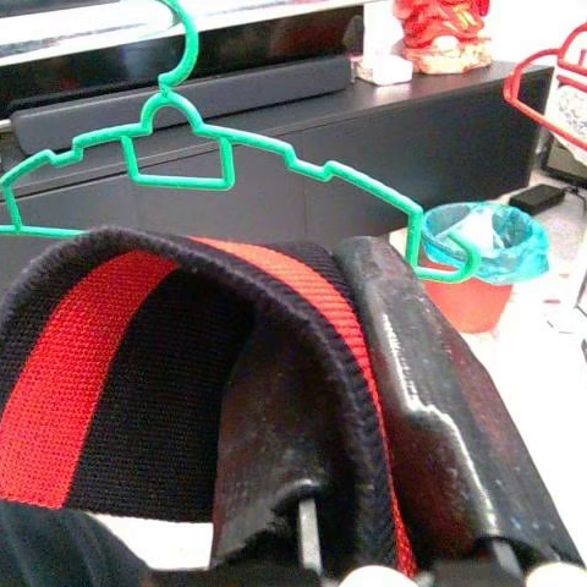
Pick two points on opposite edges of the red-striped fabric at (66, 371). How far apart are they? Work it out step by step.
True size ≈ 1.3 cm
Edges: (31, 354), (102, 388)
Size in the image = √((102 - 31)² + (388 - 354)²) = 79 px
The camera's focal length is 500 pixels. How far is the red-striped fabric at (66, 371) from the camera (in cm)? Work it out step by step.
Distance from the camera = focal length × true size / size in the image = 500 × 1.3 / 79 = 8.2 cm
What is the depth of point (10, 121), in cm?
93.2
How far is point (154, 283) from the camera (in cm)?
7.9
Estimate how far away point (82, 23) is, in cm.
28.6
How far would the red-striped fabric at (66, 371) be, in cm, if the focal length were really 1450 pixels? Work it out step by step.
Distance from the camera = focal length × true size / size in the image = 1450 × 1.3 / 79 = 23.9 cm
